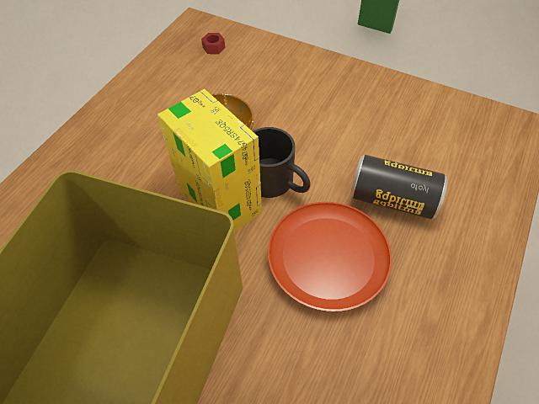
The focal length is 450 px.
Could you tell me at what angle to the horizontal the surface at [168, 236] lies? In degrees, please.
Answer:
90
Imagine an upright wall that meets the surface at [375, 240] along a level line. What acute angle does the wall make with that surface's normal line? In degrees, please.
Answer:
23
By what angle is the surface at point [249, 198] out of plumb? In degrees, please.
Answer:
0
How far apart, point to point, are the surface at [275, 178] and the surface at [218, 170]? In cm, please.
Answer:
14
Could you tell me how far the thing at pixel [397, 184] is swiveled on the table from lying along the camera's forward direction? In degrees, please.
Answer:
70
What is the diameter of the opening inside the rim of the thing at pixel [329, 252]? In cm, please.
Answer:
16
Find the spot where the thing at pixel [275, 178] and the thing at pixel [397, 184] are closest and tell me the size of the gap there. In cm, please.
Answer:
6
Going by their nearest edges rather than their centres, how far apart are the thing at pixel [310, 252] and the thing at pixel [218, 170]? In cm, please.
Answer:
4
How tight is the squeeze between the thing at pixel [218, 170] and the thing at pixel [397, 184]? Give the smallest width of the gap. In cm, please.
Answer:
13
